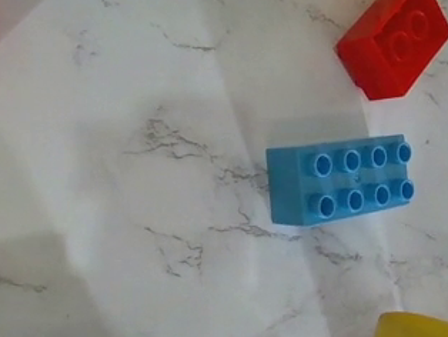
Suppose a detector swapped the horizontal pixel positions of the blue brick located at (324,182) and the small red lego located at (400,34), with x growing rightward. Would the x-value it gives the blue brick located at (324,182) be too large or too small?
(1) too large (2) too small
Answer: 1
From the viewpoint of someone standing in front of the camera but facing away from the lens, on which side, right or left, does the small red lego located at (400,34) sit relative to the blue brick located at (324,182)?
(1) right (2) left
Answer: 1
